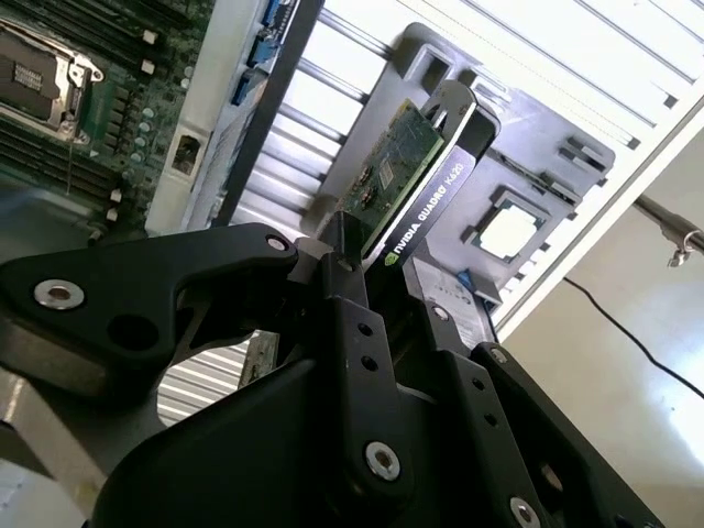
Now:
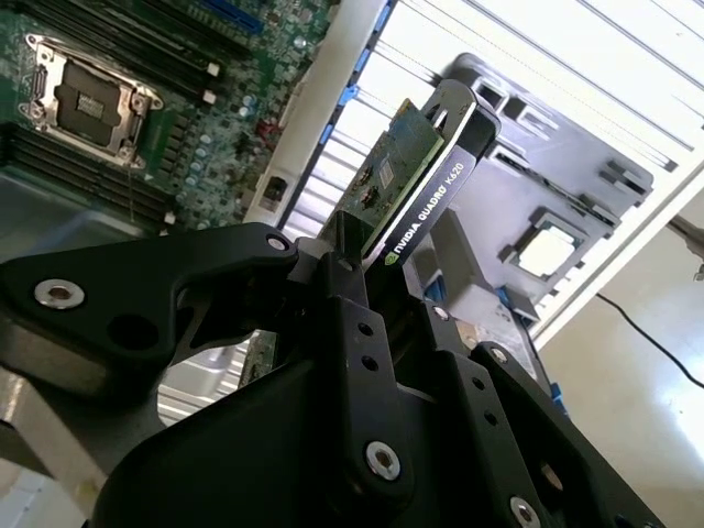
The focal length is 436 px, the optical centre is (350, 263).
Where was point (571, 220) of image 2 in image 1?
[532, 199]
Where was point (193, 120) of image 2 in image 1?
[135, 93]
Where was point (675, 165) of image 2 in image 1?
[638, 142]
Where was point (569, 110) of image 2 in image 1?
[525, 83]
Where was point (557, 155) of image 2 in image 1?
[513, 130]
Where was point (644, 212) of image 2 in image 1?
[608, 192]
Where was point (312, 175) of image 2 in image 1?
[263, 152]
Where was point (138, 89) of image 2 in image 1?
[75, 60]
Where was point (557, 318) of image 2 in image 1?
[524, 303]
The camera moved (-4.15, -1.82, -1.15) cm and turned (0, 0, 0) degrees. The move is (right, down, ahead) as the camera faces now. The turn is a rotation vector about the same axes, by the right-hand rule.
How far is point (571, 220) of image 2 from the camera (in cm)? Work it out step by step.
Match in image 1: (532, 199)
Lens distortion: small
Without the rotation = (532, 199) rotated by (0, 0, 0) degrees = (532, 199)
Parallax in x = 532 - 571 = -39 px
Pixels from centre = 532 - 350 = 182 px
Depth = (focal length * move right - pixels from centre * move ahead) / parallax = (436 * (-4.15) - 182 * (-1.15)) / (-39) = (-1809.4 - (-209.3)) / (-39) = -1600.1 / (-39) = 41.0 cm
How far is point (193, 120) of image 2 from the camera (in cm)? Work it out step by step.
Match in image 1: (135, 93)
Lens distortion: small
Without the rotation = (135, 93) rotated by (0, 0, 0) degrees = (135, 93)
Parallax in x = 135 - 193 = -58 px
Pixels from centre = 135 - 350 = -215 px
Depth = (focal length * move right - pixels from centre * move ahead) / parallax = (436 * (-4.15) - (-215) * (-1.15)) / (-58) = (-1809.4 - 247.25) / (-58) = -2056.65 / (-58) = 35.5 cm
